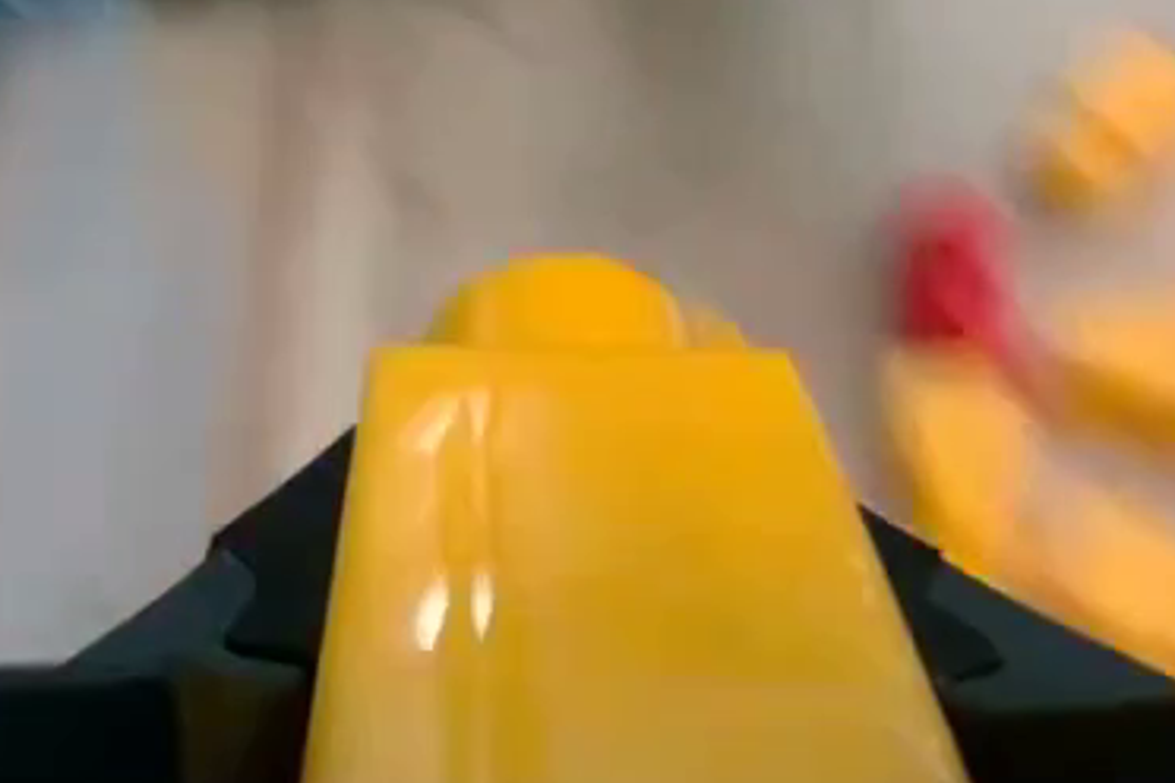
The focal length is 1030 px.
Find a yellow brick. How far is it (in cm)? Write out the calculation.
Pixel: (958, 427)
Opposite edges: (901, 465), (1031, 465)
Size in the image = 1031 - 901 = 130 px
Real size ≈ 3.7 cm
Depth = focal length * real size / size in the image = 1030 * 3.7 / 130 = 29.3 cm
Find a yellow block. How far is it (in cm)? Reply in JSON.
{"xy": [1135, 121], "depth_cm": 34.0}
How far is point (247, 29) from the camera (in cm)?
51.0
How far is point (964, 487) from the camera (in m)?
0.295
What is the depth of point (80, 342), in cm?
42.9
